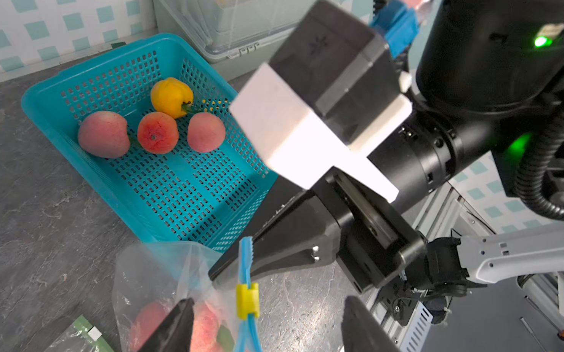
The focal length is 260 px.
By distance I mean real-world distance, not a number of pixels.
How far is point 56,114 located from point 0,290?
0.766ft

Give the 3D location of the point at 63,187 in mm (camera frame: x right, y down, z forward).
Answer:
(-349, 16, 388)

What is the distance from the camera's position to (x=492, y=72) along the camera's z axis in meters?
0.112

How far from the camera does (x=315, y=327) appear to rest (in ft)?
1.481

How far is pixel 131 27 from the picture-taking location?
1.857 ft

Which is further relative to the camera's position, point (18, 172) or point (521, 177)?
point (18, 172)

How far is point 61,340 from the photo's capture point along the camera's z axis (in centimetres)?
30.9

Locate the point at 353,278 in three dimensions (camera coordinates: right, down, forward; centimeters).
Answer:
(4.6, 6.2, 17.0)

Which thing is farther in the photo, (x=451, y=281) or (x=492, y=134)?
(x=451, y=281)

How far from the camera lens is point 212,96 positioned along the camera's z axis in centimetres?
48.5

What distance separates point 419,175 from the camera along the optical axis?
15.3 centimetres

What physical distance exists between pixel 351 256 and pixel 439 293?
41.2 centimetres

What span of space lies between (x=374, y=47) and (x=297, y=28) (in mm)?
25

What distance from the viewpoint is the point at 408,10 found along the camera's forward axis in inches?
3.08

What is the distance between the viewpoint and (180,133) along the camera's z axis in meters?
0.489

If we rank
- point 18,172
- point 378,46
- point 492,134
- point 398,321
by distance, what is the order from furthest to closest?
point 398,321 → point 18,172 → point 492,134 → point 378,46

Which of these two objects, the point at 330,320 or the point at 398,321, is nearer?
the point at 330,320

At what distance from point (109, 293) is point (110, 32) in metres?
0.507

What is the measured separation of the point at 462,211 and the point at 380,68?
804 millimetres

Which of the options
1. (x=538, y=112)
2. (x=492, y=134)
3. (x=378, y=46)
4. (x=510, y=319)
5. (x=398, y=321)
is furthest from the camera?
(x=510, y=319)

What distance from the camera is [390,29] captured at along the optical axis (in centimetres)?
7.9

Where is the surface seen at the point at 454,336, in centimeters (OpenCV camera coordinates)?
(35.0, 30.7, 55.3)

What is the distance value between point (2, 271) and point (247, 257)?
1.378 ft
